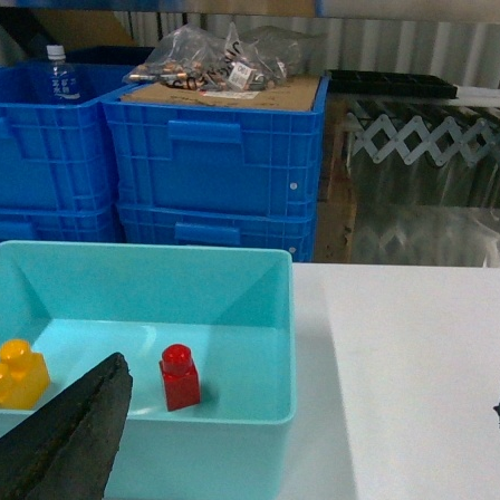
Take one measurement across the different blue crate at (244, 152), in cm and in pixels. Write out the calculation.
Real span ≈ 30.5 cm
Opposite edges: (117, 161), (320, 147)
Apparent span = √((320 − 117)² + (161 − 147)²) = 203 px
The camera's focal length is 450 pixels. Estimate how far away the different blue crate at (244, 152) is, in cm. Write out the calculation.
Distance = focal length × real span / apparent span = 450 × 30.5 / 203 = 67.6 cm
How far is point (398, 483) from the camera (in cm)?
35.7
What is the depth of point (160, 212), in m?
0.703
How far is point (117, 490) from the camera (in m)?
0.325
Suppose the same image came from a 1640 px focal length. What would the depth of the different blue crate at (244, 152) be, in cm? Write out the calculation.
Distance = focal length × real span / apparent span = 1640 × 30.5 / 203 = 246.4 cm
